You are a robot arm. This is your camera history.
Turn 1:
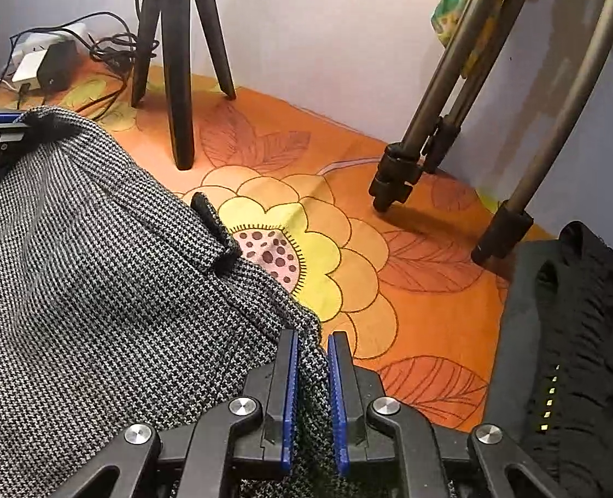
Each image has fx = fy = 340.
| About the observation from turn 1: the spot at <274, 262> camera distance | 19 cm |
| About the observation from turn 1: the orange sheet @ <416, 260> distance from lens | 21 cm |
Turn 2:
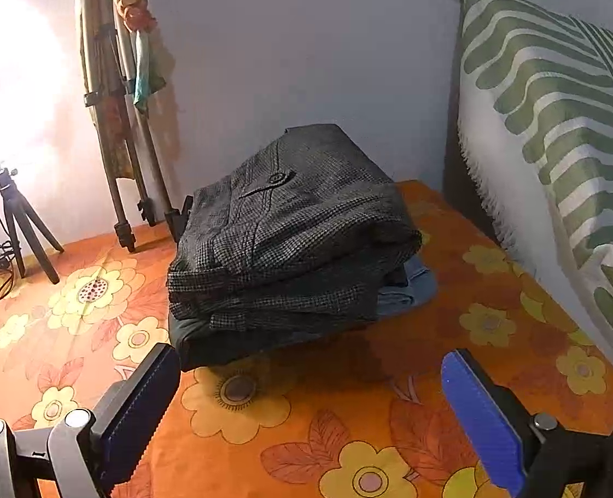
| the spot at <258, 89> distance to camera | 50 cm |
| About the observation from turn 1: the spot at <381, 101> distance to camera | 27 cm |
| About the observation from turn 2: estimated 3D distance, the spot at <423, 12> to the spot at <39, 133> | 70 cm |
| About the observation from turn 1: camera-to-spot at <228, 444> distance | 6 cm |
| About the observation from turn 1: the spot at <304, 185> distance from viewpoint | 24 cm |
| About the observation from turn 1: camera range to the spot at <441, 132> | 25 cm |
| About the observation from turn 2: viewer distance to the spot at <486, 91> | 44 cm |
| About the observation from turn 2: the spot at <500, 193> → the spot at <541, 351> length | 27 cm |
